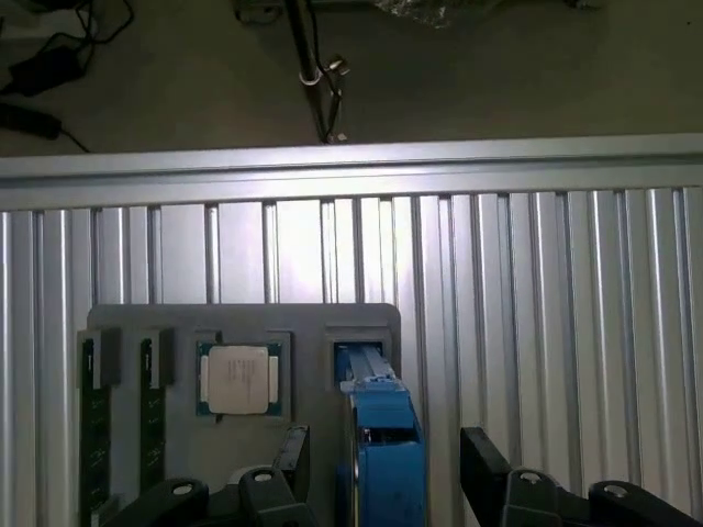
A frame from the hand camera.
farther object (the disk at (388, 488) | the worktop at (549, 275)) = The worktop
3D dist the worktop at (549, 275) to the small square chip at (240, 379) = 21.4 cm
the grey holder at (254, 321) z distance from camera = 28.1 cm
